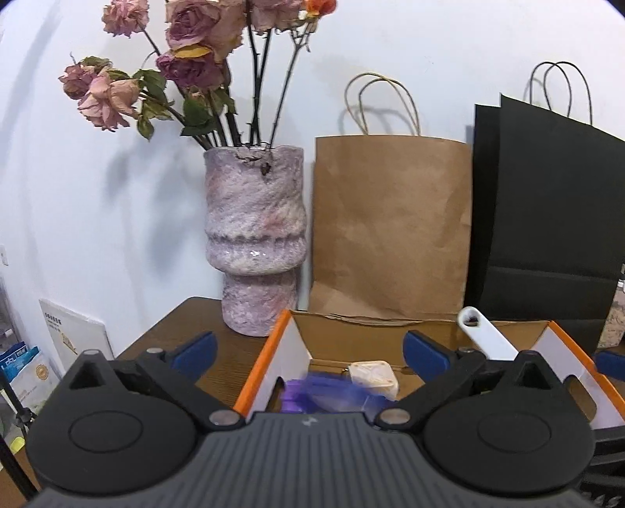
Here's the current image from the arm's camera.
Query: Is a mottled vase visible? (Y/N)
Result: Y
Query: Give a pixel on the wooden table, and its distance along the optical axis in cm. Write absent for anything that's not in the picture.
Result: (188, 324), 39.7cm
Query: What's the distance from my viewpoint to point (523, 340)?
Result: 28.0cm
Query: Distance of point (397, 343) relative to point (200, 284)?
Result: 36.5cm
